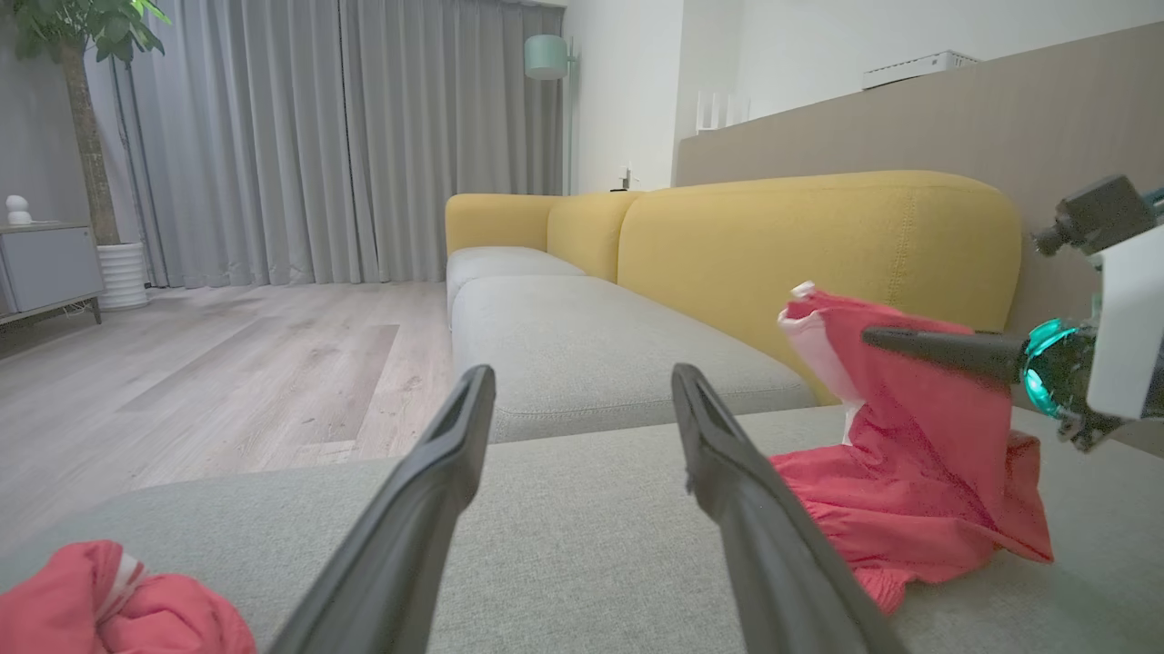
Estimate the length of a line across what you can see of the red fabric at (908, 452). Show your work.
Physical span ≈ 19.5 cm
Opposite edges: (804, 298), (984, 564)
Span in the image = √((984 − 804)² + (564 − 298)²) = 321 px
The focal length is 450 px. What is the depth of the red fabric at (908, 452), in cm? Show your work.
Depth = focal length × physical span / span in the image = 450 × 19.5 / 321 = 27.3 cm
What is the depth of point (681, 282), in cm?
123.7
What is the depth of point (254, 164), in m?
2.992
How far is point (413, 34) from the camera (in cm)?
307.4
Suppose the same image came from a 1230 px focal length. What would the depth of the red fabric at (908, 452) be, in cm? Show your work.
Depth = focal length × physical span / span in the image = 1230 × 19.5 / 321 = 74.7 cm
